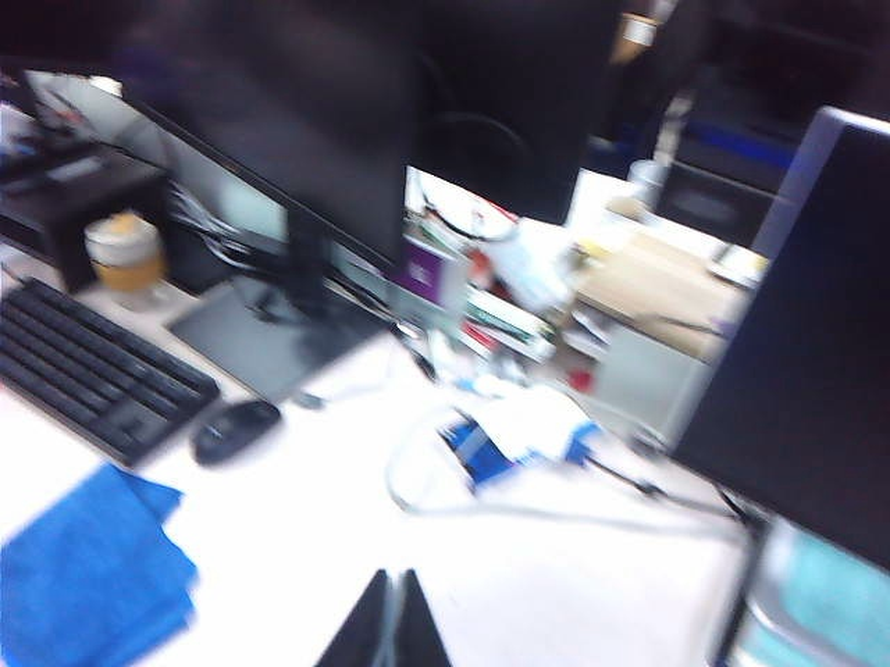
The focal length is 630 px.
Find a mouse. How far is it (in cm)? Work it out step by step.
Location: (237, 427)
Opposite edges: (193, 455), (270, 404)
Size in the image = √((270 - 193)² + (455 - 404)²) = 92 px
Actual size ≈ 10.4 cm
Depth = focal length × actual size / size in the image = 630 × 10.4 / 92 = 71.2 cm
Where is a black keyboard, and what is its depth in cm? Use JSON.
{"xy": [103, 381], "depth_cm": 76.8}
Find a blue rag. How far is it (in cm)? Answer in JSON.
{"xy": [93, 577], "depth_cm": 59.8}
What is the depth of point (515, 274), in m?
0.921
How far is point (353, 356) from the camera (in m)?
0.891
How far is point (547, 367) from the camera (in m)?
0.889
